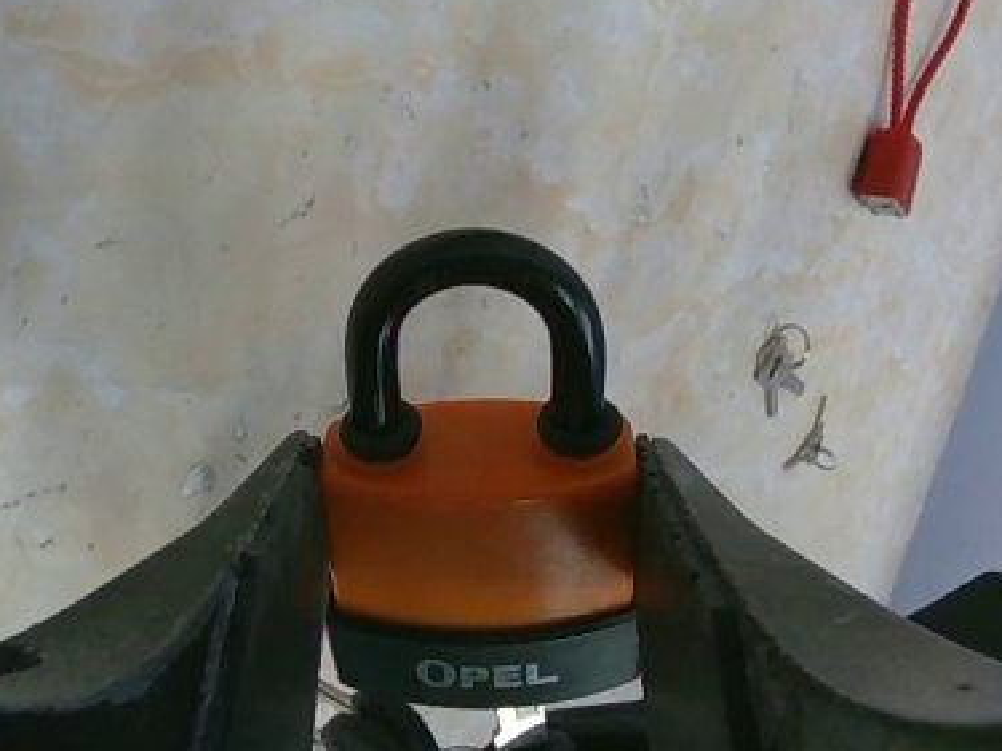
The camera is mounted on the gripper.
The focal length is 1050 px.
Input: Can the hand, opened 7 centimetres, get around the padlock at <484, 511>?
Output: Yes
